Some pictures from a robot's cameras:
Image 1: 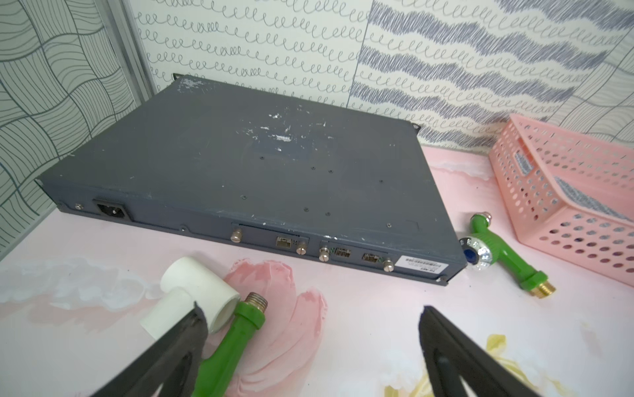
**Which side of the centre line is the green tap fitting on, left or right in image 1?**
right

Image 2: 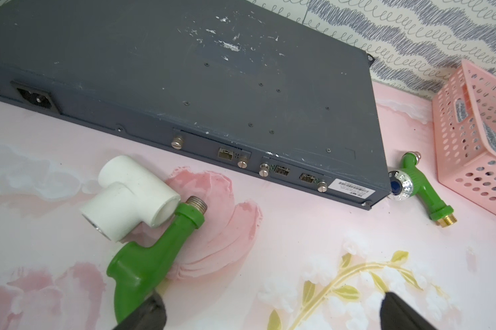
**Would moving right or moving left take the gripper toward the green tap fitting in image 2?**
left

